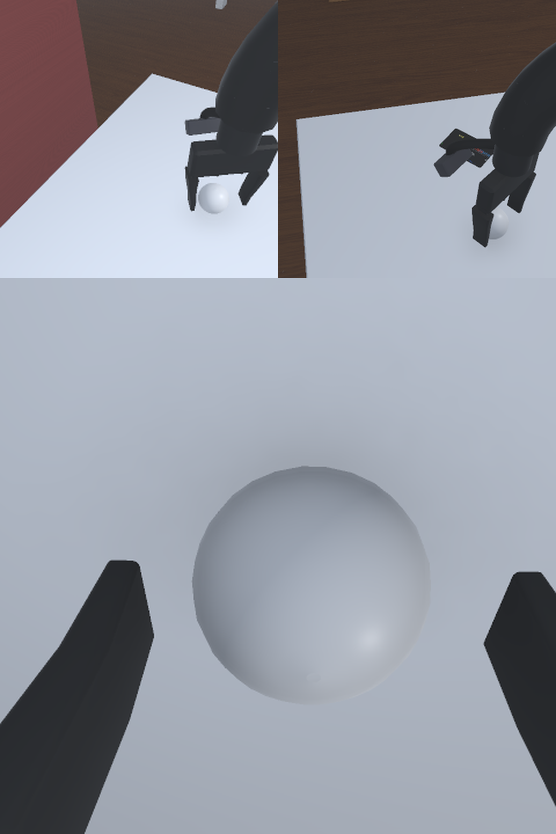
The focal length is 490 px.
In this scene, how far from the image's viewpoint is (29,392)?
0.345ft

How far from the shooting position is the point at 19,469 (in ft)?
0.38

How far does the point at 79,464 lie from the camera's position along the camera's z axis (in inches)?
4.52

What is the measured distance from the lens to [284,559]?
80 mm

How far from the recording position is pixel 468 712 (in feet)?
0.55

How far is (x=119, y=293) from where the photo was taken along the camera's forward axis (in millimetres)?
93

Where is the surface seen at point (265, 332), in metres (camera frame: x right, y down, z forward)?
(-0.002, -0.043, 0.096)

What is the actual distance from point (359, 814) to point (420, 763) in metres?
0.05

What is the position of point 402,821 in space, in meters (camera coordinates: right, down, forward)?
(0.057, 0.121, 0.220)

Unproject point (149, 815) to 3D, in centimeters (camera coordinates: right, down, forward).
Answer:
(-5.7, 11.6, 22.2)

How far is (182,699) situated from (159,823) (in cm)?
9.5

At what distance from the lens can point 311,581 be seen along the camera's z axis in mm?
78

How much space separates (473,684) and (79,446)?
5.36 inches

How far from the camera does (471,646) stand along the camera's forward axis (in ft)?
0.49

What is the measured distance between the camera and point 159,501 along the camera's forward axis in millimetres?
120
